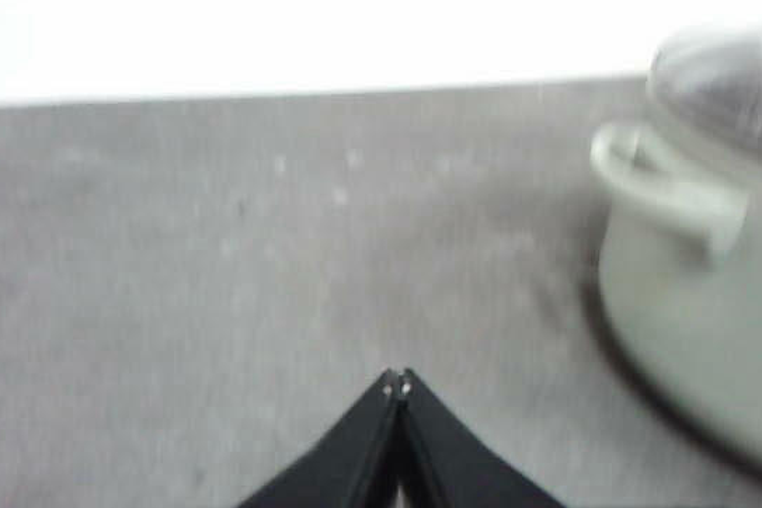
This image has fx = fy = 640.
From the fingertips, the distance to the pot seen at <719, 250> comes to 162 mm.
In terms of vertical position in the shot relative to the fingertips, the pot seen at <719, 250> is further up.
